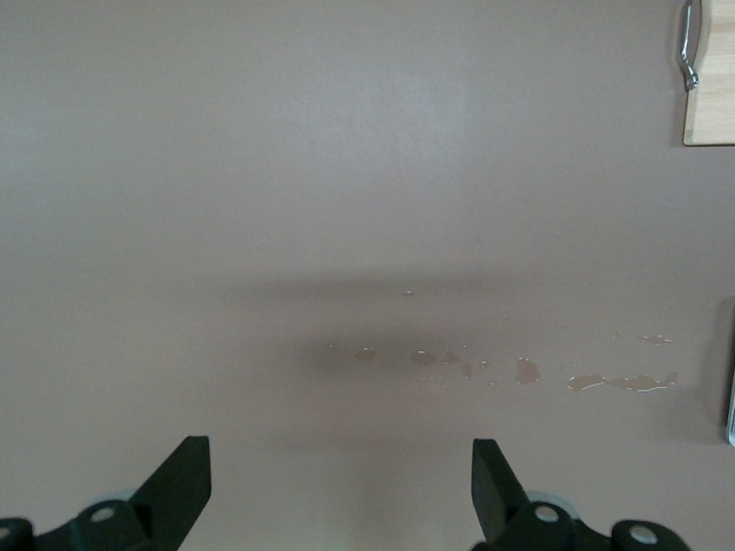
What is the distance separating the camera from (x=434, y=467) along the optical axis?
0.599 meters

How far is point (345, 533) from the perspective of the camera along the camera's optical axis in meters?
0.622

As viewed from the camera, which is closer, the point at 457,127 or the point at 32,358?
the point at 457,127

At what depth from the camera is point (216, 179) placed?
0.524m

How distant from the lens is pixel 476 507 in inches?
5.94

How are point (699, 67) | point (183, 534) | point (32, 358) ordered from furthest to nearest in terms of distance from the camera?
point (32, 358), point (699, 67), point (183, 534)

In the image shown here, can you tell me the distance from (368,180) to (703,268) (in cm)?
42.3

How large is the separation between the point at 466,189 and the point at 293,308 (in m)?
0.255

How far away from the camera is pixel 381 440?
59.2 cm

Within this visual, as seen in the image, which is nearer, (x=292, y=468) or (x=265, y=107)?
(x=265, y=107)

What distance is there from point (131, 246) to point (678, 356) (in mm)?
700

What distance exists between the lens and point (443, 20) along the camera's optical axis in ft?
1.594

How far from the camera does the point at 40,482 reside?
0.611m

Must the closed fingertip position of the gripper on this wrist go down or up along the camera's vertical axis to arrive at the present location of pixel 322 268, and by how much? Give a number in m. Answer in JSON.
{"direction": "up", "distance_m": 0.077}

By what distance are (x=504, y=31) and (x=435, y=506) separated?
604 mm

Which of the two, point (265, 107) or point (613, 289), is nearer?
point (265, 107)

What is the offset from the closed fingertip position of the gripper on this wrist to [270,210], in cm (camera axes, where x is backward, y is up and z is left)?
(-36.7, 14.6, 11.0)

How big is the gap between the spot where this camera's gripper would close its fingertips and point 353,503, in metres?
0.511

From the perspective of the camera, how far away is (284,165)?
1.706ft

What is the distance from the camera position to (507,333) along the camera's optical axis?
0.560 m

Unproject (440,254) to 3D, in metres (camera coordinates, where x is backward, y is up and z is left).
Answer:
(-0.540, 0.032, -0.084)

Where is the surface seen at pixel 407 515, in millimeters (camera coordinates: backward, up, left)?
(-615, -327, -50)

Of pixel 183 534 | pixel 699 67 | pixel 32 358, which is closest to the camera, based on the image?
pixel 183 534

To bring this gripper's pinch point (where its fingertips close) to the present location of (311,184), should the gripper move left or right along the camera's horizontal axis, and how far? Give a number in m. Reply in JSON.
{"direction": "left", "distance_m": 0.059}

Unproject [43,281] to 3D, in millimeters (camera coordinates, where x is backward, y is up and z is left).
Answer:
(-552, -2, 411)

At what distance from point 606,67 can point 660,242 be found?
0.708 ft

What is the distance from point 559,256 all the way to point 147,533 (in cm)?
53.3
